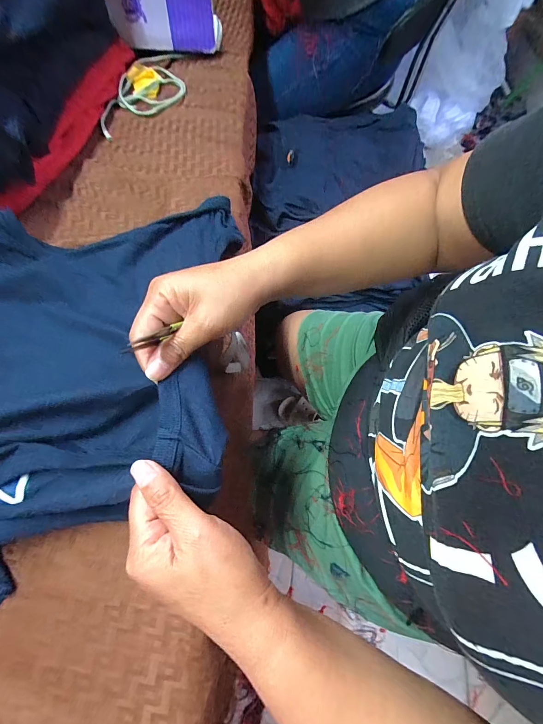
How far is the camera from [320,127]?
0.766 metres

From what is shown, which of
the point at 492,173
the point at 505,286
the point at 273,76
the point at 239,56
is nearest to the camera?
the point at 505,286

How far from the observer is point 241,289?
0.228 m

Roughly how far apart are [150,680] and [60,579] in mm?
109

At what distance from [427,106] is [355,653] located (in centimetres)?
181.5

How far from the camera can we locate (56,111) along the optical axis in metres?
0.465

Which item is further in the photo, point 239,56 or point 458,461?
point 239,56

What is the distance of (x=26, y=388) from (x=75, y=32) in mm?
556

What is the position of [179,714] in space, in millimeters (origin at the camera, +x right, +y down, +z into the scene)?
(-68, 259, 232)

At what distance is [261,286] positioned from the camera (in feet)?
0.767

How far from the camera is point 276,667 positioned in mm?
161

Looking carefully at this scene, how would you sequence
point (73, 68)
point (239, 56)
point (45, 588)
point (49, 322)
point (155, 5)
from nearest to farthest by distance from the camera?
point (45, 588), point (49, 322), point (73, 68), point (155, 5), point (239, 56)

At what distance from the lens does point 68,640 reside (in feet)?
0.827

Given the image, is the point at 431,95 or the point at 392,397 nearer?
the point at 392,397

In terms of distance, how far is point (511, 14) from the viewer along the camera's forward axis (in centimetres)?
111.9

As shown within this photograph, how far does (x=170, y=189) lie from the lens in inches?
17.45

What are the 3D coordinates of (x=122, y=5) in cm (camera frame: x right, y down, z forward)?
(-24.9, -59.6, 52.8)

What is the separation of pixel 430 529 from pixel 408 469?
0.153ft

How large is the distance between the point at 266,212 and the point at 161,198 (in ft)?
0.750

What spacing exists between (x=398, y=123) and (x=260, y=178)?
41.4 centimetres

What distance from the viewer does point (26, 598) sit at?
264mm

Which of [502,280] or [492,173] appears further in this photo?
[492,173]

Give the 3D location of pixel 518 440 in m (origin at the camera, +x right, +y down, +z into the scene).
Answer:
(0.116, 0.037, 0.148)
